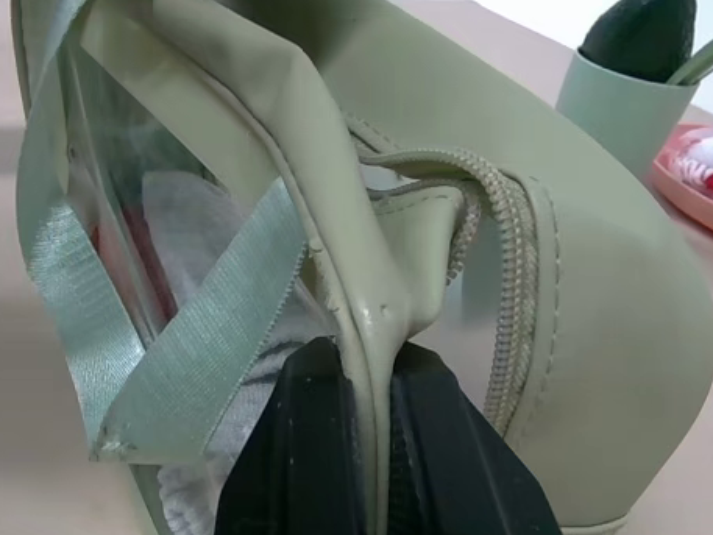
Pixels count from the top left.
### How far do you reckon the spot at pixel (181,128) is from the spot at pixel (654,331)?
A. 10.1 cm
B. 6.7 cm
A.

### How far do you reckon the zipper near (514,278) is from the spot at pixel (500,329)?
0.8 cm

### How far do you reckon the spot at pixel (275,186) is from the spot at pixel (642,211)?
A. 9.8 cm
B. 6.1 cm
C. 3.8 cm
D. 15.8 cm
B.

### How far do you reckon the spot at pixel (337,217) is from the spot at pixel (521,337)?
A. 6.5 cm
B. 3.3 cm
B.

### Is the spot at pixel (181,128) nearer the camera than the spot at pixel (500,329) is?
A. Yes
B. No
B.

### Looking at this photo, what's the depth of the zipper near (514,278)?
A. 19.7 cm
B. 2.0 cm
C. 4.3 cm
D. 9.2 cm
D.

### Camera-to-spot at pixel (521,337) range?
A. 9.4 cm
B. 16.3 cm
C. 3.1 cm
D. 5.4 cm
A.

